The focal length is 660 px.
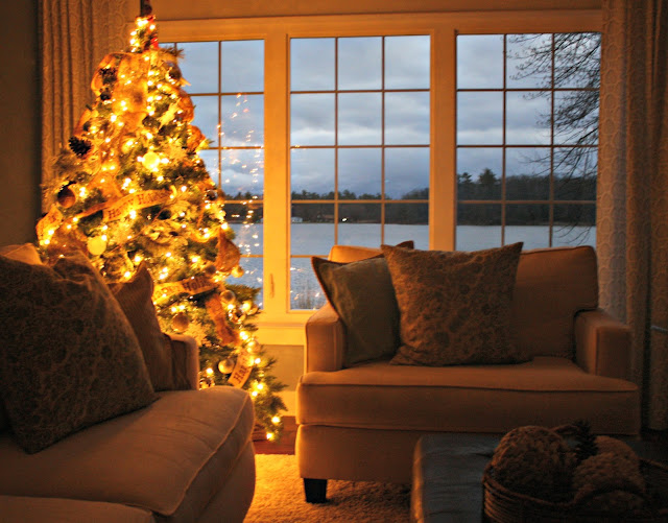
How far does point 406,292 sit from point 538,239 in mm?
1689

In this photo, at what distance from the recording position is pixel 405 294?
2881 mm

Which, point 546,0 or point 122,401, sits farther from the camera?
point 546,0

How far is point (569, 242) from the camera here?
13.8 feet

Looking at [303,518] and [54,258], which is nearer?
[303,518]

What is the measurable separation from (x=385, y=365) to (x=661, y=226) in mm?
2007

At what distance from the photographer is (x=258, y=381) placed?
3430 millimetres

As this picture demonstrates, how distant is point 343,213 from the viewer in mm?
4301

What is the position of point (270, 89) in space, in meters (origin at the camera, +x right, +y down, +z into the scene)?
(-0.41, -1.11, 4.23)

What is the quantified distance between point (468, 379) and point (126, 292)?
1317mm

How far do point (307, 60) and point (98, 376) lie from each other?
2.94m

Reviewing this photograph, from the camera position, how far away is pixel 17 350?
1.71 metres

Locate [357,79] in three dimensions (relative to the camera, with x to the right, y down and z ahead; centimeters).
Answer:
(15, -117, 425)

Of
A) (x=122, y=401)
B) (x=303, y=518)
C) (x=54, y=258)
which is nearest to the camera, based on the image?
(x=122, y=401)

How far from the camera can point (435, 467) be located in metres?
1.72

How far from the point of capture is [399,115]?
4230mm

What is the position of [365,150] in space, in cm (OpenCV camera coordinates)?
(21, -72, 426)

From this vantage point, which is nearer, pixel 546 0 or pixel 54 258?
pixel 54 258

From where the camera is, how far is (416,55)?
13.7 ft

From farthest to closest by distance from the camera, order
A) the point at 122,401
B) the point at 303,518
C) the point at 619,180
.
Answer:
the point at 619,180
the point at 303,518
the point at 122,401

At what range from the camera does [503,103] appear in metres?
4.20

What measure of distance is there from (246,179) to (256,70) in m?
0.71

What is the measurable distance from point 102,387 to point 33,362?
22 cm
